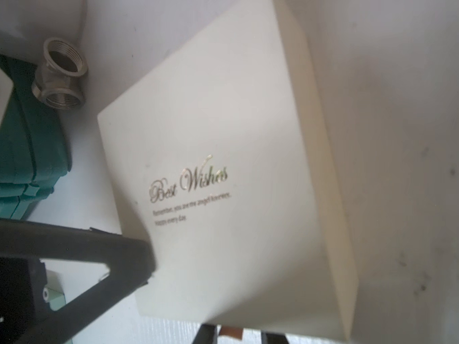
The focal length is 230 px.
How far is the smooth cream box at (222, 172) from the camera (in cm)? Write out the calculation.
Physical span: about 9.1 cm
Endpoints: (193, 38), (256, 328)
Span in pixels = sqrt((256 - 193)^2 + (328 - 38)^2) = 297 px
Distance = focal length * physical span / span in pixels = 230 * 9.1 / 297 = 7.0 cm
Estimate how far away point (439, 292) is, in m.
0.072
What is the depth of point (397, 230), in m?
0.076
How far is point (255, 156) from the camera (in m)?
0.068
